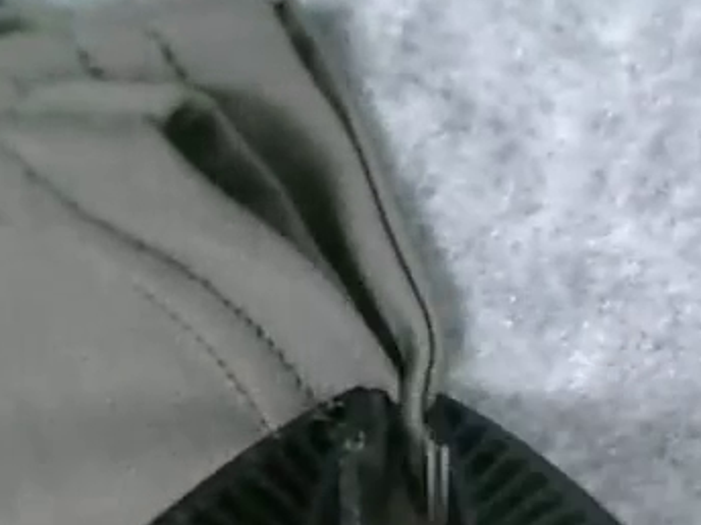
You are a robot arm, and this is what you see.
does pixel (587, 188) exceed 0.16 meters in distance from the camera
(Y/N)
N.

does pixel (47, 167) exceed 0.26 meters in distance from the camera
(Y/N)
N.

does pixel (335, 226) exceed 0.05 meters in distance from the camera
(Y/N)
Y.

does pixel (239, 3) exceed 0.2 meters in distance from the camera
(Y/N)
N.

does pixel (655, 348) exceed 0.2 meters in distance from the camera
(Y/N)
N.

